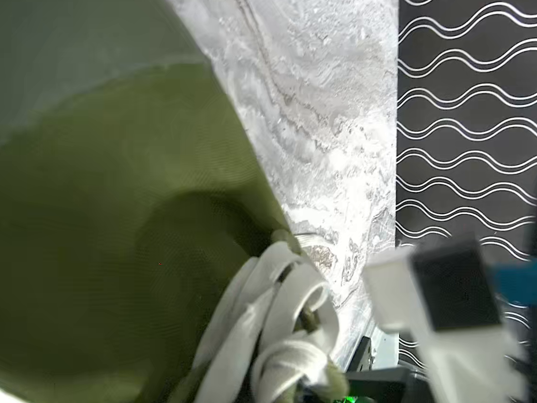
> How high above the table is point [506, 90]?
11.6 cm
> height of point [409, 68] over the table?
0.0 cm
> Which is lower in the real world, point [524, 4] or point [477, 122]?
Point [477, 122]
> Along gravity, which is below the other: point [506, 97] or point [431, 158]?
Point [431, 158]
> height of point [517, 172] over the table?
14.2 cm
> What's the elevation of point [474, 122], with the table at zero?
8.6 cm
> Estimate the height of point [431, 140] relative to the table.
3.5 cm
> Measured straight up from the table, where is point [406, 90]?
0.0 cm
